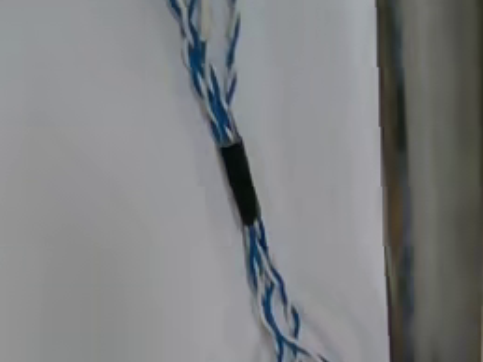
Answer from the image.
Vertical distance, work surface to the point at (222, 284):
0.0 cm
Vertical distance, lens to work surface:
16.3 cm
